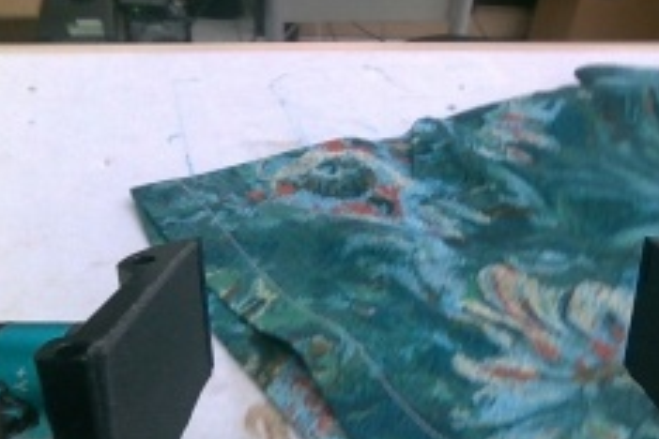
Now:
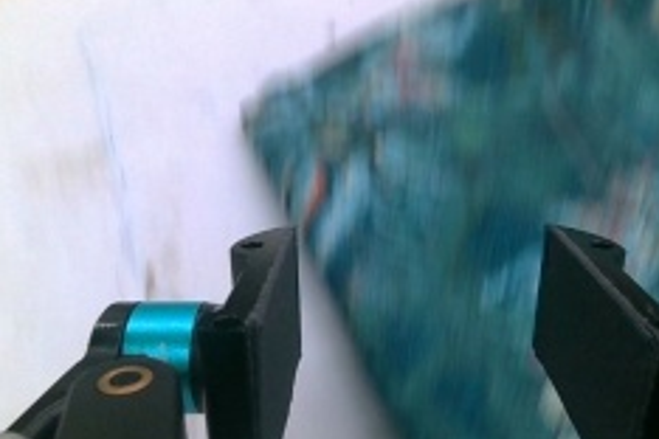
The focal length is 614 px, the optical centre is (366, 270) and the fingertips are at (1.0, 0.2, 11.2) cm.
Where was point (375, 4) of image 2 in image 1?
[481, 97]
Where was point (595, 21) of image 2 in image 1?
[641, 121]
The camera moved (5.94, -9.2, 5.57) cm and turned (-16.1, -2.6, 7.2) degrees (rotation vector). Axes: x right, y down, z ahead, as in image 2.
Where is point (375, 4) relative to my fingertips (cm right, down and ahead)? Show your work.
In image 1: (481, 97)
Lens distortion: small
Corrected for the turn = (481, 97) rotated by (16.1, 2.6, -7.2) degrees = (490, -132)
Shift in y = -132 - 4 = -136 px
Pixels from centre = -132 - 270 = -402 px
Depth = (focal length * move down - pixels from centre * move ahead) / shift = (614 * (-9.2) - (-402) * 5.57) / (-136) = (-5648.8 - (-2239.14)) / (-136) = -3409.66 / (-136) = 25.1 cm
Right of the camera = (x - centre x) * depth / focal length = (375 - 366) * 25.1 / 614 = 0.4 cm
Down from the camera = (y - centre y) * depth / focal length = (4 - 270) * 25.1 / 614 = -10.9 cm
Offset = (right, down, depth) - fingertips = (0.4, -10.9, 25.1) - (1.0, 0.2, 11.2) = (-0.6, -11.1, 13.9) cm
Between the fingers? no
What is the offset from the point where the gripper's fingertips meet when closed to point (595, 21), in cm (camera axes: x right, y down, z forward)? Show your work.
In image 1: (641, 121)
Lens distortion: small
Corrected for the turn = (641, 121) rotated by (16.1, 2.6, -7.2) degrees = (678, -129)
Shift in y = -129 - 21 = -150 px
Pixels from centre = -129 - 270 = -399 px
Depth = (focal length * move down - pixels from centre * move ahead) / shift = (614 * (-9.2) - (-399) * 5.57) / (-150) = (-5648.8 - (-2222.43)) / (-150) = -3426.37 / (-150) = 22.8 cm
Right of the camera = (x - centre x) * depth / focal length = (595 - 366) * 22.8 / 614 = 8.5 cm
Down from the camera = (y - centre y) * depth / focal length = (21 - 270) * 22.8 / 614 = -9.2 cm
Offset = (right, down, depth) - fingertips = (8.5, -9.2, 22.8) - (1.0, 0.2, 11.2) = (7.5, -9.4, 11.6) cm
Between the fingers? no
